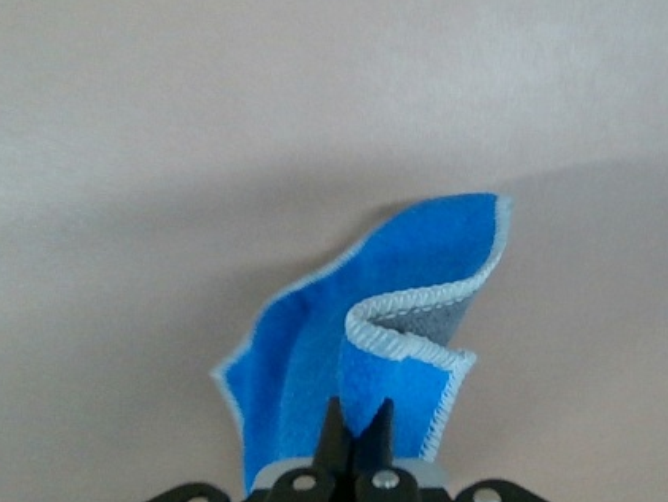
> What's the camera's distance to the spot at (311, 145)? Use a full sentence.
The camera sees the spot at (311, 145) at a depth of 13.8 inches.
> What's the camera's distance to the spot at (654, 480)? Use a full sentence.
The camera sees the spot at (654, 480) at a depth of 14.4 inches.
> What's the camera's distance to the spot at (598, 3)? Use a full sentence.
The camera sees the spot at (598, 3) at a depth of 12.4 inches.
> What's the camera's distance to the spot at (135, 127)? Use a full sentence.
The camera sees the spot at (135, 127) at a depth of 14.2 inches.
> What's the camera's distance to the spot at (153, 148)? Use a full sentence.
The camera sees the spot at (153, 148) at a depth of 14.3 inches.
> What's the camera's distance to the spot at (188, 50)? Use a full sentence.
The camera sees the spot at (188, 50) at a depth of 13.8 inches.
